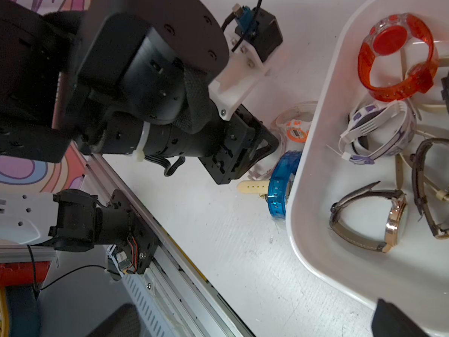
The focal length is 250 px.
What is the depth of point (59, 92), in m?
0.17
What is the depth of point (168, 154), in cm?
23.1
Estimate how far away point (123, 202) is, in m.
0.52
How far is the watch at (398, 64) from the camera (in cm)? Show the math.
Actual span: about 8.0 cm
Edges: (385, 18), (407, 97)
Span in the image = sqrt((407 - 385)^2 + (97 - 18)^2) = 82 px
Distance from the camera = focal length * actual span / span in the image = 250 * 8.0 / 82 = 24.4 cm
